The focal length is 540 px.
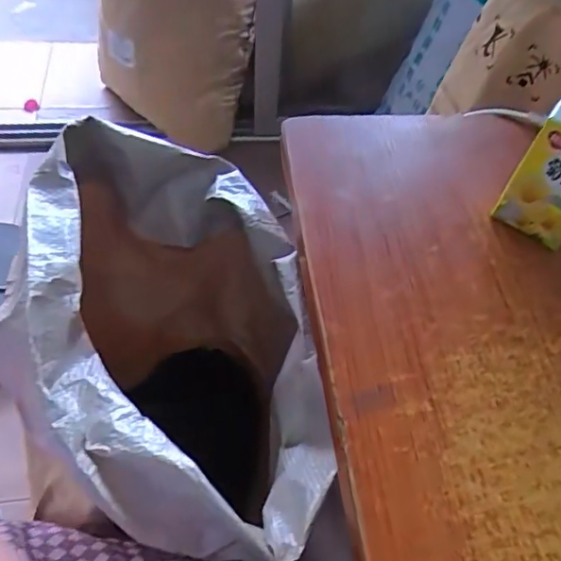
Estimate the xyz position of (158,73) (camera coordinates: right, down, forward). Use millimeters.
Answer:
(-270, -459, 1227)

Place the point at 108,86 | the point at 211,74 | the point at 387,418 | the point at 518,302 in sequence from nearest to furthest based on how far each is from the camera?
the point at 387,418 → the point at 518,302 → the point at 211,74 → the point at 108,86

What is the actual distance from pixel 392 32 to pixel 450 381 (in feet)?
3.302

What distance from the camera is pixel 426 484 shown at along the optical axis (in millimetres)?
341

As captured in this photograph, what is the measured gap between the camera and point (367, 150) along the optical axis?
0.498 m

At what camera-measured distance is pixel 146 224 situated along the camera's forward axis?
591 millimetres

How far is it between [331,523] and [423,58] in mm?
860

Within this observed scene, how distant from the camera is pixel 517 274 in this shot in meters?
0.447

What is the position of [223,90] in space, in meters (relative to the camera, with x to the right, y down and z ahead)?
(-0.129, -0.432, 1.248)

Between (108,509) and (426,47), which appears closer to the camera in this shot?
(108,509)

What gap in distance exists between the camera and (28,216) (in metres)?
0.455

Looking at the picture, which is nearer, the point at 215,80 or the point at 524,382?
the point at 524,382

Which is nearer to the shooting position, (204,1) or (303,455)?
(303,455)

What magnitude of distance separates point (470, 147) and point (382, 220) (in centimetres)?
13.7

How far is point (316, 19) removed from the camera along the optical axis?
3.754ft

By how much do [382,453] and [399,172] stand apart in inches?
10.23

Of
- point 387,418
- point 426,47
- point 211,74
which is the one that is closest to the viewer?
point 387,418

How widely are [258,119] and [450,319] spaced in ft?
3.293

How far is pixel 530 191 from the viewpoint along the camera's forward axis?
1.445ft

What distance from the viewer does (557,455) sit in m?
0.356

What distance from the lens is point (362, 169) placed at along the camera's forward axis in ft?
1.597

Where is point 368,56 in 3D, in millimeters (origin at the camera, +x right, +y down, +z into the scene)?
(198, -500, 1209)

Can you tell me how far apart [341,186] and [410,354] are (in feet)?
0.546
